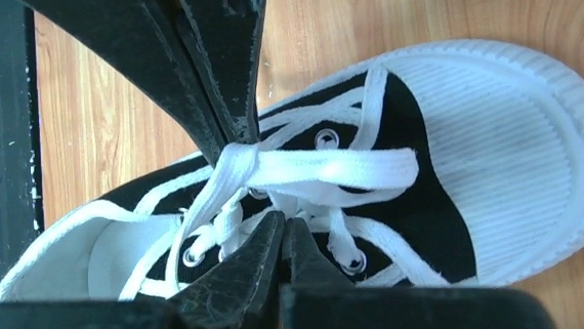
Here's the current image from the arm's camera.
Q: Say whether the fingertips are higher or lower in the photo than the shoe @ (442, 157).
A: lower
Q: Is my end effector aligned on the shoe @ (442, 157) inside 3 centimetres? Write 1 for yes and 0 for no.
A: 0
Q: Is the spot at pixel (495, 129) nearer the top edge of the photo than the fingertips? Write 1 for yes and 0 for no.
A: 1
